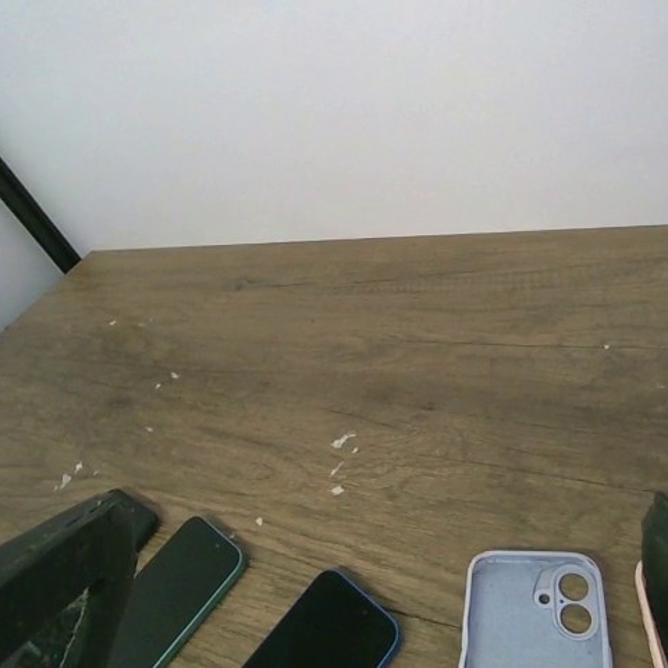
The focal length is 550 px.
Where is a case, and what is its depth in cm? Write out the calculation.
Location: (523, 601)
Opposite edges: (465, 609), (604, 609)
Span in the image = 604 − 465 = 139 px
Physical span ≈ 7.7 cm
Distance from the camera = focal length × physical span / span in the image = 550 × 7.7 / 139 = 30.5 cm
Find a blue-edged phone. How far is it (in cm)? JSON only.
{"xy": [334, 626], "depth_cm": 32.7}
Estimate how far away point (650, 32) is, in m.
0.42
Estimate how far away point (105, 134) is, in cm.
69.3
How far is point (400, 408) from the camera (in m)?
0.45
